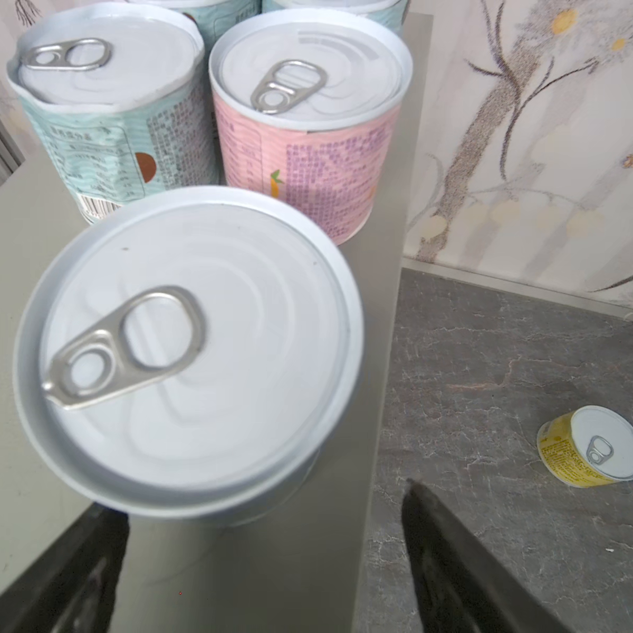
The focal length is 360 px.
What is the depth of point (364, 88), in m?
0.128
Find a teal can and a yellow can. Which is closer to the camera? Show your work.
Teal can: pixel (186, 351), depth: about 7.7 cm
Yellow can: pixel (593, 447), depth: about 39.7 cm
Comparison: 7.7 < 39.7
Closer to the camera: teal can
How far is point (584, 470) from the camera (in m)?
0.399
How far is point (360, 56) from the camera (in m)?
0.138
